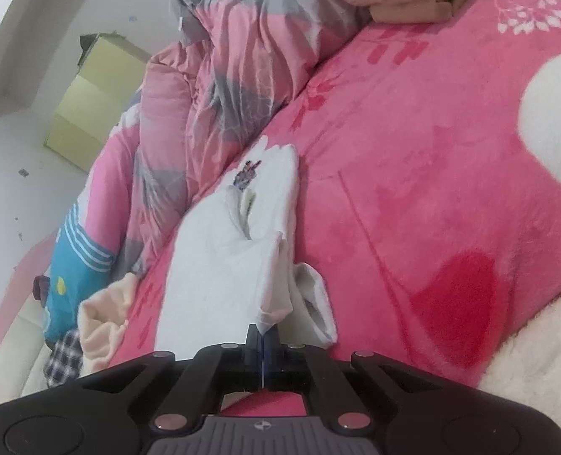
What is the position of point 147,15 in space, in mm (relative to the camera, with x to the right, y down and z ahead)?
(-1040, -1778, 1969)

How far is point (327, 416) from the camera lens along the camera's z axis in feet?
0.188

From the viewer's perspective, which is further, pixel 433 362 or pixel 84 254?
pixel 84 254

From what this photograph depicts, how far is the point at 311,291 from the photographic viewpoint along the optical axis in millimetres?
179

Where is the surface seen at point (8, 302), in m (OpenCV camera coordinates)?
(-1.308, 0.327, 1.052)

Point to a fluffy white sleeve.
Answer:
[551,367]

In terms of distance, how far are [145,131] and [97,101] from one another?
1.718 m

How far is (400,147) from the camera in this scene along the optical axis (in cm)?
20.1

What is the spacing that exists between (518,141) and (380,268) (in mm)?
100

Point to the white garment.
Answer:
(224, 271)

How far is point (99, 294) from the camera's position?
718 mm

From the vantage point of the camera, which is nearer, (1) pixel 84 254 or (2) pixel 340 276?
(2) pixel 340 276

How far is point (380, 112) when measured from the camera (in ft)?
0.844

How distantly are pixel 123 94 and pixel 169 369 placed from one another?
242.0cm

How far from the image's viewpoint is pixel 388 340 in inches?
5.01

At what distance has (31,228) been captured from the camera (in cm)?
149.1

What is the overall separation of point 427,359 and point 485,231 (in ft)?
0.193

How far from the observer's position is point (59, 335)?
0.791 metres

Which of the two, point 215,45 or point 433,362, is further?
point 215,45
